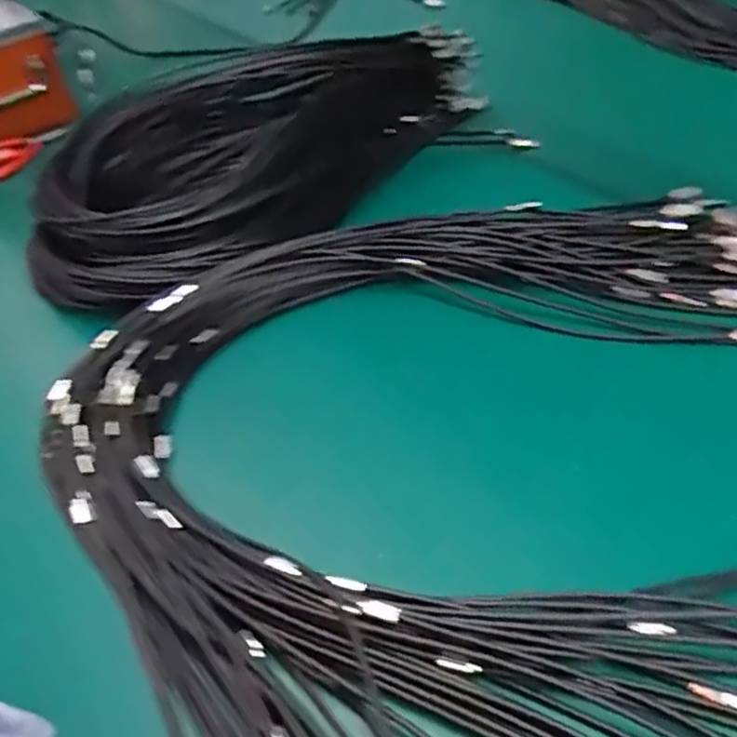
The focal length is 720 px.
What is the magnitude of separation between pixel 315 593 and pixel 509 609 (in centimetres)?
9.5

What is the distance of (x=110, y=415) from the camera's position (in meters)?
0.46

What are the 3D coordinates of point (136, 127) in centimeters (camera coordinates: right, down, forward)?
(-20.5, -21.4, 63.4)

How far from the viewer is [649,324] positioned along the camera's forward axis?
0.51 m

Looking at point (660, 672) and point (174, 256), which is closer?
point (660, 672)

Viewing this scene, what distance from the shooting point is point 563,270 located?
53.6 centimetres

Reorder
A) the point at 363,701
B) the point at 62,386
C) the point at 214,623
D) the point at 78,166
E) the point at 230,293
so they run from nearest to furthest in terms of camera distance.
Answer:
the point at 363,701 < the point at 214,623 < the point at 62,386 < the point at 230,293 < the point at 78,166

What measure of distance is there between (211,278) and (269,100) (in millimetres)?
253

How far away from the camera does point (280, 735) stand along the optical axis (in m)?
0.32

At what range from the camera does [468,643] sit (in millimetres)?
340

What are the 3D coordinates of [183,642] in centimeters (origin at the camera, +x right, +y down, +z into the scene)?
(-9.4, 13.9, 36.4)

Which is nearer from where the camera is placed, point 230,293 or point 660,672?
point 660,672

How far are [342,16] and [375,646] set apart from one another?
95.4cm

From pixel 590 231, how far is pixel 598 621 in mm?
308

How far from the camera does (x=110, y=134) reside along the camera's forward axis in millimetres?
633

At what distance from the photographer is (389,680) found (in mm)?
328

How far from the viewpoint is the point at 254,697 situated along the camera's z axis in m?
0.33

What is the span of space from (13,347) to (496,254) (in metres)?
0.70

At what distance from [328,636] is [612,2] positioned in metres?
0.87

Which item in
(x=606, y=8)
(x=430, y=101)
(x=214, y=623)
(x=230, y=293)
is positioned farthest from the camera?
(x=606, y=8)

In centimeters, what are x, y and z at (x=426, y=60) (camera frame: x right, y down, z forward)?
(6.0, -31.5, 73.4)

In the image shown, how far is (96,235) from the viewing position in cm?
55.7
